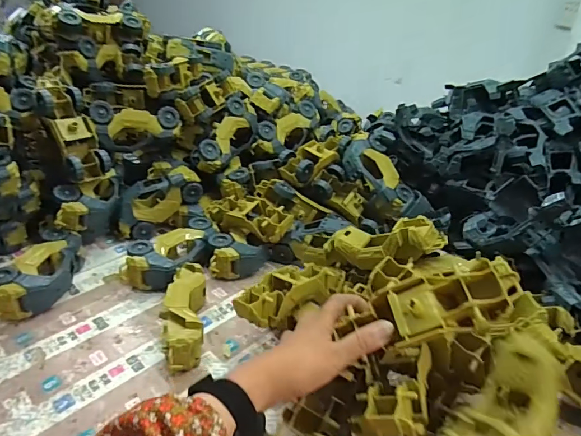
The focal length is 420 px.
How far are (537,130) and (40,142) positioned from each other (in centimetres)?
83.2

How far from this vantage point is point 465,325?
400 millimetres

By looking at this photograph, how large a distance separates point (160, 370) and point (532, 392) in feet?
1.345

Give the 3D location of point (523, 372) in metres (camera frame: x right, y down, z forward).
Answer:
(0.219, 0.146, 0.394)

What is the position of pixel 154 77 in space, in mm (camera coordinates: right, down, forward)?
(-248, -255, 764)

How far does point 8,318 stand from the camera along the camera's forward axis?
568 mm

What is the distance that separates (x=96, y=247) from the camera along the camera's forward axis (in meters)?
0.744

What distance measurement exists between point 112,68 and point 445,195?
709 millimetres

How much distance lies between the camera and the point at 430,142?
0.821 meters

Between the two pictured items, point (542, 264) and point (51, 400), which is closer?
point (51, 400)

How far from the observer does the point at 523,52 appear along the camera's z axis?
185.7 centimetres

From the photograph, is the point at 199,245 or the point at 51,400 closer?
the point at 51,400

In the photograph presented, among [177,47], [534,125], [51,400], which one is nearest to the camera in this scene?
[51,400]

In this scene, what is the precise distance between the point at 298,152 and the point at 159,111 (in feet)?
0.864

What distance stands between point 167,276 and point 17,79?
0.524 meters

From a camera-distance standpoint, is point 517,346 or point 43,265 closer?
point 517,346

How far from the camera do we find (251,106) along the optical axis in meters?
0.850

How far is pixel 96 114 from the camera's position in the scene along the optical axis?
72.2cm

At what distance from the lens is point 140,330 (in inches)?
22.75

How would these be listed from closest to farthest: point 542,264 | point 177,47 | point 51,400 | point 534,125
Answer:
point 51,400 < point 542,264 < point 534,125 < point 177,47

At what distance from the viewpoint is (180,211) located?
0.767 m

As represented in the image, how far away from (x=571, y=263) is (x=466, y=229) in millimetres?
134

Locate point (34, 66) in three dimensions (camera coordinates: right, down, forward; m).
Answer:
(-0.515, -0.305, 0.847)
